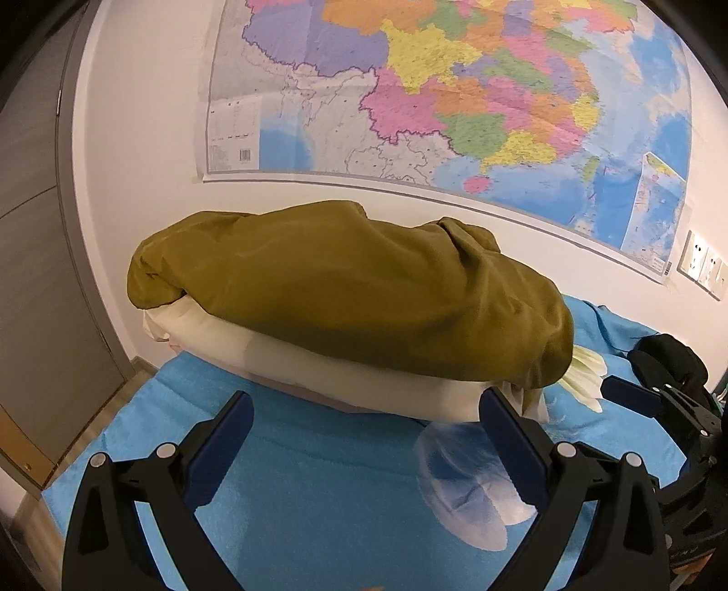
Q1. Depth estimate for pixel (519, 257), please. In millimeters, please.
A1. 380 millimeters.

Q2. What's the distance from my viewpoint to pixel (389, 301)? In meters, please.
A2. 0.196 meters.

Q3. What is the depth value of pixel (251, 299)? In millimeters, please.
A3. 203 millimeters.

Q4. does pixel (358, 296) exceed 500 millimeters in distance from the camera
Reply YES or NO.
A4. NO.

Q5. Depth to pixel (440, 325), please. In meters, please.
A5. 0.182 meters.

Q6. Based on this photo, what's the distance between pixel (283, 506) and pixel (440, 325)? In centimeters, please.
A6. 17.3 centimeters.

